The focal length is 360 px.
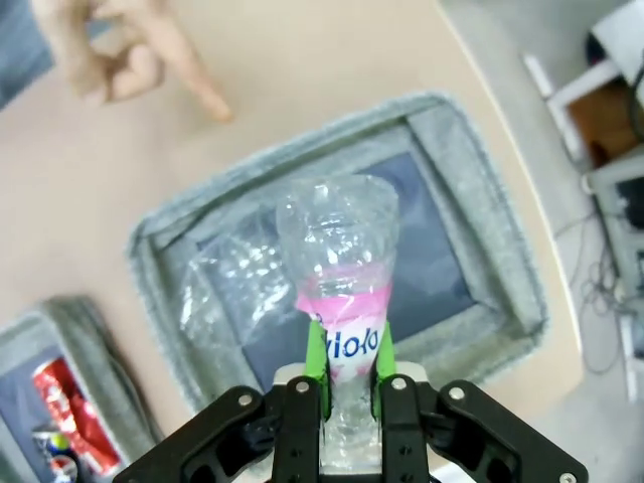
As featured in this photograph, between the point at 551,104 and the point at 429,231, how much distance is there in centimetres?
134.7

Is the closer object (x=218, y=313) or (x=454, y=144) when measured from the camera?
(x=454, y=144)

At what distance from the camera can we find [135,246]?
25.8cm

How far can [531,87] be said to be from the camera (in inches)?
49.05

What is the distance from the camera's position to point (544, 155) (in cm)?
124.2

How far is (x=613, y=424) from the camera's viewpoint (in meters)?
1.198

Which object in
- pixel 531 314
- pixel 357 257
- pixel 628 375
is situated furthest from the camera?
pixel 628 375

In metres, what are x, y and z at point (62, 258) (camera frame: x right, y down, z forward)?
(-0.270, 0.006, 0.324)

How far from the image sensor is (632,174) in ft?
3.036

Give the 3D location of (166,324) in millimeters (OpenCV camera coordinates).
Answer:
(-117, 55, 263)

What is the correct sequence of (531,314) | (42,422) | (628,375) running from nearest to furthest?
(531,314)
(42,422)
(628,375)

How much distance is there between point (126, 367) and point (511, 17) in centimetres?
181.9

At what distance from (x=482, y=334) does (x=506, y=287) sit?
61 millimetres

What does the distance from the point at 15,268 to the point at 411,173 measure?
44.2 cm

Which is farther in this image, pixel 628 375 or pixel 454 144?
pixel 628 375

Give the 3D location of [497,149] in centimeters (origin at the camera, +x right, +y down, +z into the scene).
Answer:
(17.8, -10.3, 33.1)

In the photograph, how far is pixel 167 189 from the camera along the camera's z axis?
0.325m

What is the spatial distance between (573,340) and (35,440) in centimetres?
60.4

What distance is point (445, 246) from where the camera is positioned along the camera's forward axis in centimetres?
32.1

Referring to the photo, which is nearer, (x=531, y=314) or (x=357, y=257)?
(x=357, y=257)

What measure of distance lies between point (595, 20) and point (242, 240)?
2.165m

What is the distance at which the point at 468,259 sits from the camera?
0.317 meters

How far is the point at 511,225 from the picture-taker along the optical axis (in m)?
0.254
